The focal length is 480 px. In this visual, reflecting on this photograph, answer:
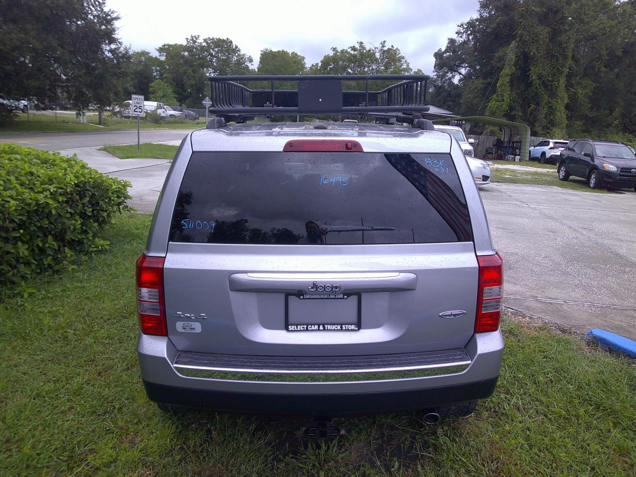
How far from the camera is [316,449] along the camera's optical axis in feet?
9.59

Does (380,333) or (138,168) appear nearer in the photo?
(380,333)

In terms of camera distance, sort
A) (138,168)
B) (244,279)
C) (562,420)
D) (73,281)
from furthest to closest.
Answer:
1. (138,168)
2. (73,281)
3. (562,420)
4. (244,279)

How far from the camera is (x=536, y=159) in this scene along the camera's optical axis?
98.5ft

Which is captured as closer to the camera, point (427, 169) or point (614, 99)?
point (427, 169)

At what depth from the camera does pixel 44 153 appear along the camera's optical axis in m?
6.57

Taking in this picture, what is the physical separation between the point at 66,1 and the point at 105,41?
4.27 meters

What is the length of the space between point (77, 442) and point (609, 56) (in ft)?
171

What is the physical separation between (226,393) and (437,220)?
4.66 ft

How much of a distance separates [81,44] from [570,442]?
38.1 m

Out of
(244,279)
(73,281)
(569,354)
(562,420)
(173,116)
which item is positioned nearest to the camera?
(244,279)

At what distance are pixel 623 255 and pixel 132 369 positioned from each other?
24.3ft

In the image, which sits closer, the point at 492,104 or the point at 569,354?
the point at 569,354

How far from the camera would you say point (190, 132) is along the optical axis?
114 inches

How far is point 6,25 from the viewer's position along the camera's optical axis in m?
28.3

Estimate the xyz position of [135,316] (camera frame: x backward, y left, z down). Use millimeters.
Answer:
(-4500, 1709, 729)

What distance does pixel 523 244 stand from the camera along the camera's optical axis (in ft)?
26.5

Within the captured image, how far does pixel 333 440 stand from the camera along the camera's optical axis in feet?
9.91

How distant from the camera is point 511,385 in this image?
358 centimetres

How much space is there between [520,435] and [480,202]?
1.58 meters

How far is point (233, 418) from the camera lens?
319 cm

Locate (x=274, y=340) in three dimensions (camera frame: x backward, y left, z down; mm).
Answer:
(-2445, 219, 518)

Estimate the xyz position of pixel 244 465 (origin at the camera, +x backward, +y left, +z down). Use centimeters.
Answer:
(-278, 43, 131)
